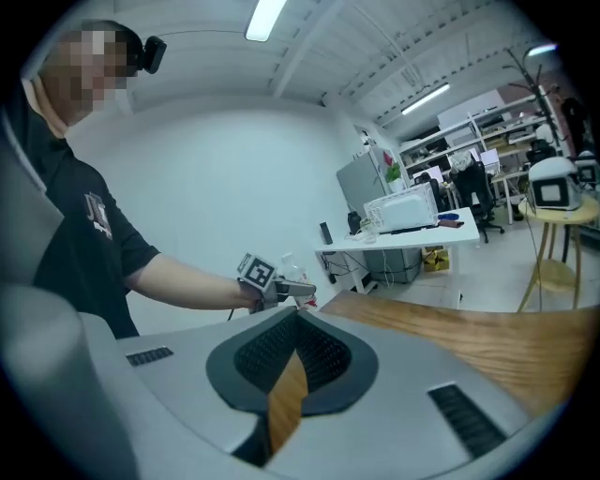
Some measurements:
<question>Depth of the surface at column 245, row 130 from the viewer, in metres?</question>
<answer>1.174</answer>
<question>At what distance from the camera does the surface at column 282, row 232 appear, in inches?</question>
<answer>49.2</answer>
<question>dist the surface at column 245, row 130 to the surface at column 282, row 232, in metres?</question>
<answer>1.095</answer>
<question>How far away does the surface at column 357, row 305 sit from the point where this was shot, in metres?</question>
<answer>0.441</answer>
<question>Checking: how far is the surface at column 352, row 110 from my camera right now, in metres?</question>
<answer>1.791</answer>
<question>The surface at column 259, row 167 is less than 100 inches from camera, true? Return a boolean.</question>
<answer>true</answer>
